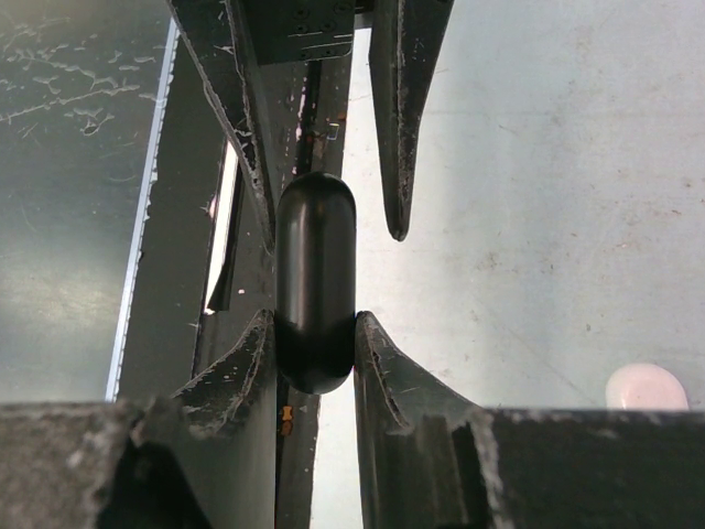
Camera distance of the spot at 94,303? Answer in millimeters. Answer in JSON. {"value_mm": 357}
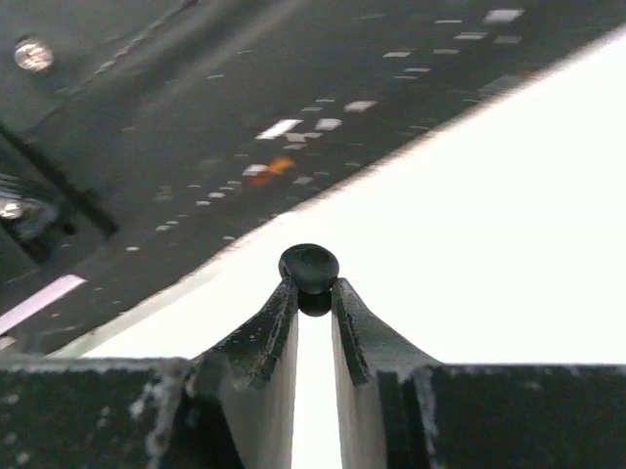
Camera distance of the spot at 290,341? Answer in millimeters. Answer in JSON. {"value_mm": 102}
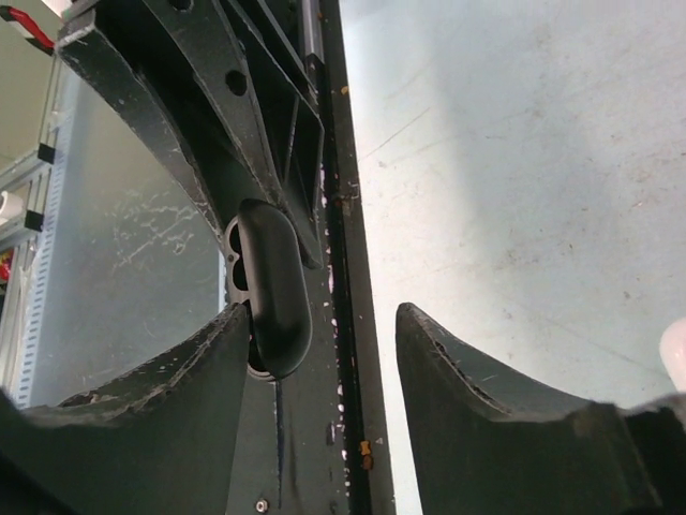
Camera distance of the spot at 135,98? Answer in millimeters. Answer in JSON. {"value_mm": 175}
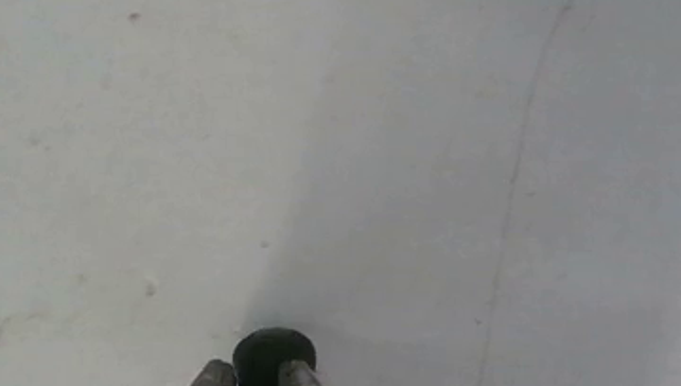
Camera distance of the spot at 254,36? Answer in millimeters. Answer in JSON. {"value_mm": 157}
